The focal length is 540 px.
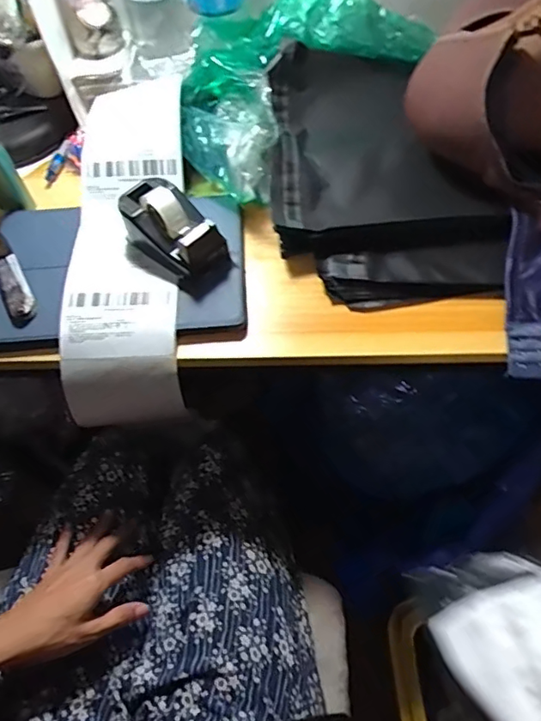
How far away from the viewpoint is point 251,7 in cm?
55.8

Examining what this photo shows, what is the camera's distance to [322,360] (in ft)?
1.541

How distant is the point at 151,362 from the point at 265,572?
0.235 m

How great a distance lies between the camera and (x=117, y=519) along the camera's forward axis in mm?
564

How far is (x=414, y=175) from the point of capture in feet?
1.681

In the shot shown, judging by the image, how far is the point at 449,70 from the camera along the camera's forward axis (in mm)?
460

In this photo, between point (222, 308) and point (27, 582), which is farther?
point (27, 582)

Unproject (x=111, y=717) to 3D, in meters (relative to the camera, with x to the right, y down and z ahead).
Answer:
(-0.138, 0.309, 0.470)

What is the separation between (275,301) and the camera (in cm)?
49.9

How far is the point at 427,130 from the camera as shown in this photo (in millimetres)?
477

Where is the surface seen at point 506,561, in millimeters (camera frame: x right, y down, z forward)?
(183, 157, 422)

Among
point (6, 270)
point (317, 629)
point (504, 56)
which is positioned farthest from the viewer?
point (317, 629)

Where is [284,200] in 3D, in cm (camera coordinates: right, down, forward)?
(1.3, -14.8, 50.2)

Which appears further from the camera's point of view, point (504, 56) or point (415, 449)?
point (415, 449)

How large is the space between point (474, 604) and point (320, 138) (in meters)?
0.463

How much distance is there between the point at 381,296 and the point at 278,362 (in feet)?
0.365

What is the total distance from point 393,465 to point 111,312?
51.3 centimetres

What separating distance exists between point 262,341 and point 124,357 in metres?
0.119

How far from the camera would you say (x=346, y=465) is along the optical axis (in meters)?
0.846

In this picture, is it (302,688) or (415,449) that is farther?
(415,449)

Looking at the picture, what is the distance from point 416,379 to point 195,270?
1.326ft

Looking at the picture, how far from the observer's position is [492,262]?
52.0 cm

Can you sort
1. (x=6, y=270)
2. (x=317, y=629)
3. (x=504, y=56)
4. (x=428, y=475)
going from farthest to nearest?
(x=428, y=475)
(x=317, y=629)
(x=6, y=270)
(x=504, y=56)
